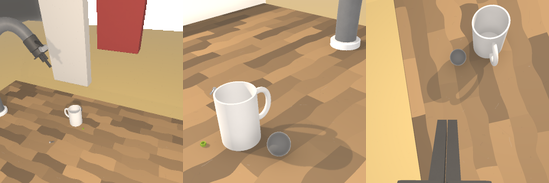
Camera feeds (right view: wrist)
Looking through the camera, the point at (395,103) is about 110.6 cm away.
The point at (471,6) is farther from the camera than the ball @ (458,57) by 5.9 cm.
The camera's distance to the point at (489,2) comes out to 41.4 cm.
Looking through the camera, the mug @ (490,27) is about 37.7 cm away.
